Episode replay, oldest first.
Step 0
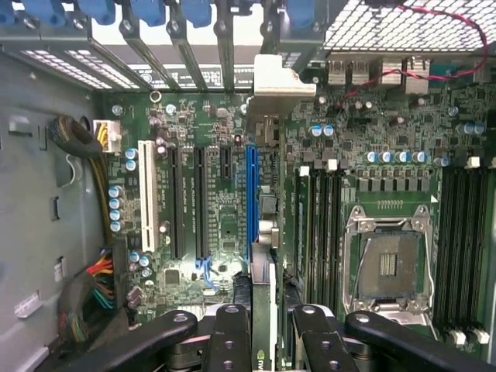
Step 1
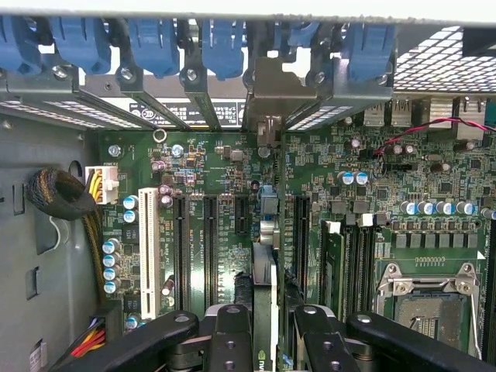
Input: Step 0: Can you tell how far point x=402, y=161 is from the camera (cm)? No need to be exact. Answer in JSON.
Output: {"answer_cm": 25}
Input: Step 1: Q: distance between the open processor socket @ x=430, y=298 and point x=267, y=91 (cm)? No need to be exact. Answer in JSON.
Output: {"answer_cm": 21}
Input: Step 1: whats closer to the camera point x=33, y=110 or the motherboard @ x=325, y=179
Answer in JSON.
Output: {"answer": "point x=33, y=110"}
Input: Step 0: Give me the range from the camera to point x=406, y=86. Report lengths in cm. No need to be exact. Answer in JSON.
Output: {"answer_cm": 22}
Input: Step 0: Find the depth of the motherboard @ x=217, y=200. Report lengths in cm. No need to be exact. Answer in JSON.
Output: {"answer_cm": 25}
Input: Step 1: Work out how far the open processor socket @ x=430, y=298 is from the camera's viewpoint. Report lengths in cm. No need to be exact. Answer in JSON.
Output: {"answer_cm": 22}
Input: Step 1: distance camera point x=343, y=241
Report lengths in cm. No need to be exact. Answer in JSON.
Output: {"answer_cm": 18}
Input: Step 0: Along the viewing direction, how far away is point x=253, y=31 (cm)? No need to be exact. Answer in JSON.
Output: {"answer_cm": 13}
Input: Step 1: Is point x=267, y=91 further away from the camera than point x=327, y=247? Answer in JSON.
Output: {"answer": false}
